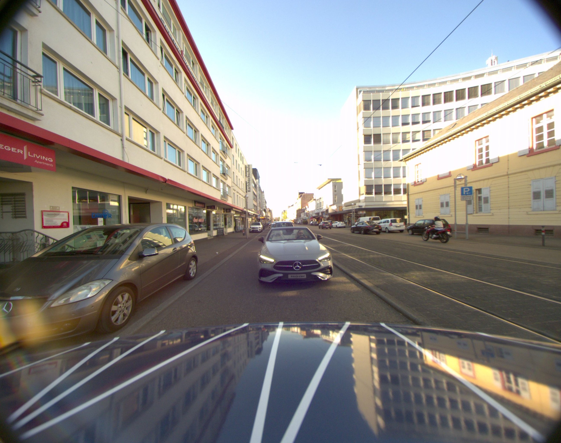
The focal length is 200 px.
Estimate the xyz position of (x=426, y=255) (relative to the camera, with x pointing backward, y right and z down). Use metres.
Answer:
(-8.30, 6.11, 1.33)

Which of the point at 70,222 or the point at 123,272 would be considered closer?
the point at 123,272

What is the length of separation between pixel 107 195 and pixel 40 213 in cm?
232

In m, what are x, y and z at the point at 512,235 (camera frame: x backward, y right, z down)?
(-13.85, 16.23, 0.79)

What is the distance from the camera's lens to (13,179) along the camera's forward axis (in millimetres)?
5089

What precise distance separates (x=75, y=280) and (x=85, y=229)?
6.29m

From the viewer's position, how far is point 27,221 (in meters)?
5.19

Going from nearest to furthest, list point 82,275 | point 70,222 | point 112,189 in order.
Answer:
1. point 82,275
2. point 70,222
3. point 112,189

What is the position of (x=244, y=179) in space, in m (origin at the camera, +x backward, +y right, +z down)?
(-40.49, -7.73, -9.01)

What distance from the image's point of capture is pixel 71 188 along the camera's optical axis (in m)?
6.27

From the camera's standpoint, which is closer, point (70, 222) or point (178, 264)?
point (178, 264)

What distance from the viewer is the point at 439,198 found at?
65.7 feet

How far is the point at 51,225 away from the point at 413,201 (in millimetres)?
29071

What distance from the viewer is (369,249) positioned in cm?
1016

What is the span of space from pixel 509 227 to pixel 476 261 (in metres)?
11.8

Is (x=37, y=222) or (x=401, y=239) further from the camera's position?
(x=401, y=239)

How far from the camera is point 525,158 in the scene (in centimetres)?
1307

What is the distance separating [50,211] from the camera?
5.66 m

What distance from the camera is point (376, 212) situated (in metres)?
44.0

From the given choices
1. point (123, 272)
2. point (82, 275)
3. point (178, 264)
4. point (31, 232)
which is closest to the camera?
point (82, 275)

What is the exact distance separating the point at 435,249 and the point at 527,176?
10.3 meters

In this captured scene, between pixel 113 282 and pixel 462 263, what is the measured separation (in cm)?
940

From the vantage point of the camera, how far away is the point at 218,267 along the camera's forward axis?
7.50 meters
